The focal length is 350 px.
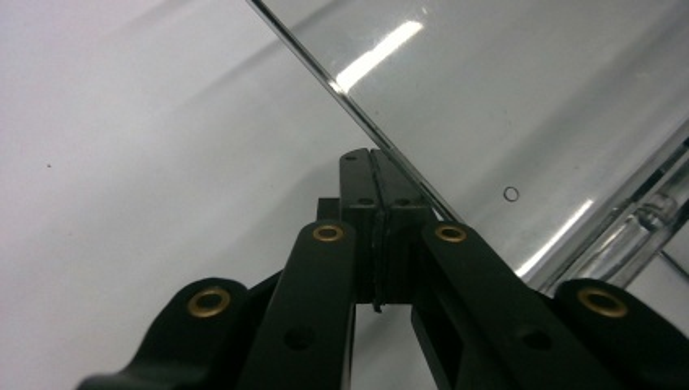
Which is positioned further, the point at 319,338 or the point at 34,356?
the point at 34,356

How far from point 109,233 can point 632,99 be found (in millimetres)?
185

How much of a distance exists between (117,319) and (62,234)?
1.27 inches

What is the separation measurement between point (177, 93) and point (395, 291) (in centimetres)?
9.9

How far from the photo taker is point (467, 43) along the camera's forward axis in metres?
0.132

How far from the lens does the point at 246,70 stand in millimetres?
126

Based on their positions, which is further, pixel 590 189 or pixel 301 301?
pixel 590 189

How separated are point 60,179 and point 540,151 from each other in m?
0.159

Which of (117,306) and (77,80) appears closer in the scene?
(117,306)

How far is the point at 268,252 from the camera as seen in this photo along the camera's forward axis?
108mm

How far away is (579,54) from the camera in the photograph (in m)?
0.133

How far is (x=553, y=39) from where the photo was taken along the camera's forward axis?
13.4 centimetres

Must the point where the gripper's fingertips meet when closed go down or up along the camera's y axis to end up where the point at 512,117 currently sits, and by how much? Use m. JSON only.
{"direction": "up", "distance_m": 0.023}

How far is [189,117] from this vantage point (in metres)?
0.120

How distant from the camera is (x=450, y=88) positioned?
12.6 centimetres

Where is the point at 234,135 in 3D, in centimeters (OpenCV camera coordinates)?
(-3.7, -2.0, 11.8)

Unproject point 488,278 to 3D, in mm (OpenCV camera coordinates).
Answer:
(26, 15, 63)

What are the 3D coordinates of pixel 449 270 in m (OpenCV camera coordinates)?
(0.019, 0.014, 0.065)

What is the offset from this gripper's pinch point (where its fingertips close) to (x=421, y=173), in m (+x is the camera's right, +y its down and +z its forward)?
(0.021, -0.003, 0.009)

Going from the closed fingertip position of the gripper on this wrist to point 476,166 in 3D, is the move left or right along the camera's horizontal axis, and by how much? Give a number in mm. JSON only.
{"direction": "right", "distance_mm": 40}

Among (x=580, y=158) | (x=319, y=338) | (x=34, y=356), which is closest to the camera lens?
(x=319, y=338)

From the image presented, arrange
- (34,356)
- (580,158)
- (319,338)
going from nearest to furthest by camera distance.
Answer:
(319,338)
(34,356)
(580,158)

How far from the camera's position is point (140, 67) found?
0.125 meters

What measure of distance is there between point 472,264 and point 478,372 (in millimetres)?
19

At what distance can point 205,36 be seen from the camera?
5.09 inches

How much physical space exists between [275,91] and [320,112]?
0.71 inches

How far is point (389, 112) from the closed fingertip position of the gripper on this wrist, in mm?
30
